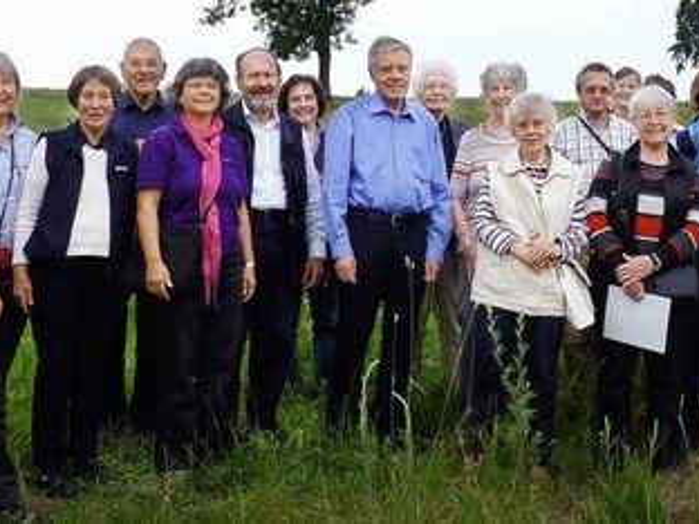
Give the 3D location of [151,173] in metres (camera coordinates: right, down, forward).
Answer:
(-0.84, -0.38, 4.87)

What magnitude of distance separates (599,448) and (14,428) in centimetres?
291

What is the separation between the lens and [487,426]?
5126 mm

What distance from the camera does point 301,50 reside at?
4640 centimetres

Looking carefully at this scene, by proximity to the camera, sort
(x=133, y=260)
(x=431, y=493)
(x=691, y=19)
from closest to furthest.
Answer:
(x=431, y=493), (x=133, y=260), (x=691, y=19)

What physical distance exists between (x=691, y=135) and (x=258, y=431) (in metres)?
2.56

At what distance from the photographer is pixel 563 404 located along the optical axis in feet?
19.5

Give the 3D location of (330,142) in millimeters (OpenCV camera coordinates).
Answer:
(-92, -598, 5623)

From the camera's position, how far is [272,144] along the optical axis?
18.1 ft

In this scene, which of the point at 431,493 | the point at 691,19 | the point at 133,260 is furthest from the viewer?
the point at 691,19

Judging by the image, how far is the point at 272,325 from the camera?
5613 mm

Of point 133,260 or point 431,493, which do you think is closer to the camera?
point 431,493

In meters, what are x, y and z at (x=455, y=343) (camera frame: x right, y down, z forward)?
(0.60, 0.46, 6.28)

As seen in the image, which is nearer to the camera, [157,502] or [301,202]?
[157,502]

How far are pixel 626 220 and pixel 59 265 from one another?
2519 millimetres

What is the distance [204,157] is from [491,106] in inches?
67.3

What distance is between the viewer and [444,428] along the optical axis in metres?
5.63

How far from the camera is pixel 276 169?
551 cm

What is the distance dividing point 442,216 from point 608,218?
904 mm

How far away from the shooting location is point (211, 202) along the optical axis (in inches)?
195

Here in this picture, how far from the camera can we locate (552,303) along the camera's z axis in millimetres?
5008

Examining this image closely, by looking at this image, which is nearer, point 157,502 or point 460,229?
point 157,502

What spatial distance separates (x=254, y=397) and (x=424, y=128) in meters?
1.60
